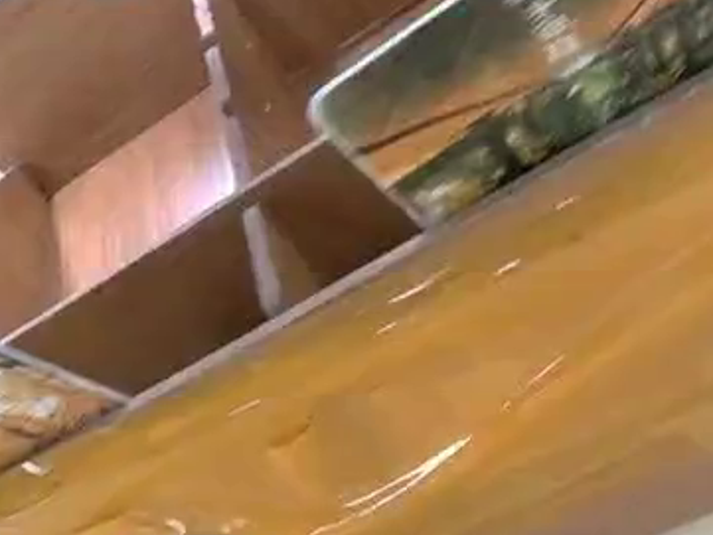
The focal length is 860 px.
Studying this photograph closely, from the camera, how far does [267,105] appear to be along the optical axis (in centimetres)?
18.9

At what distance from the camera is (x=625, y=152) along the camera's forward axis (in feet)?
0.377

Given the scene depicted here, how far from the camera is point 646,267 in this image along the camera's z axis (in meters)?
0.123

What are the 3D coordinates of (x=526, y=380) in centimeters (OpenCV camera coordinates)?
(2.4, 1.6, 13.2)

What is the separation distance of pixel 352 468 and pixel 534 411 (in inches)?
1.14

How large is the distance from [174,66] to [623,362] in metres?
0.174

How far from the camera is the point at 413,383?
13.1 cm

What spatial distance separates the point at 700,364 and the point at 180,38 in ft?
0.584

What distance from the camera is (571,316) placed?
126 mm

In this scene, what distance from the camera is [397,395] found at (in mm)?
132

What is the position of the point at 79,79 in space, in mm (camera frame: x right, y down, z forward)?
(-86, -58, 255)

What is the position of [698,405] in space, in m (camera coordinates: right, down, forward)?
(0.050, 0.020, 0.136)

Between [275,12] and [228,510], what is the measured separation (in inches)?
5.35

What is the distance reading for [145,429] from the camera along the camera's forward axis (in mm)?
134

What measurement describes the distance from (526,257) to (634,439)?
3.8cm

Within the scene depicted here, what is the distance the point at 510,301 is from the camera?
4.90 inches

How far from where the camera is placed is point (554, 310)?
12.6cm
